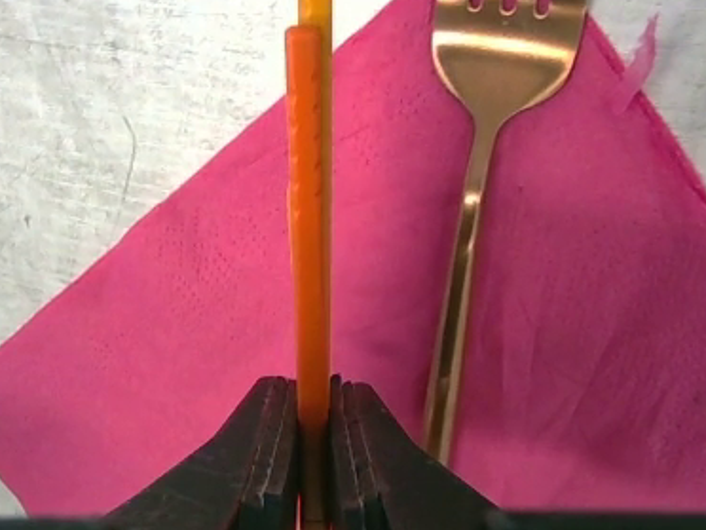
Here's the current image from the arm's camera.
- the napkin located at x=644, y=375 z distance from camera: 5.9 inches.
- side offset from the jaws to the fork: Right 1.5 inches.
- fingertip plane to the fork: 1.6 inches.
- fingertip-to-napkin lateral offset: Right 2.7 inches.
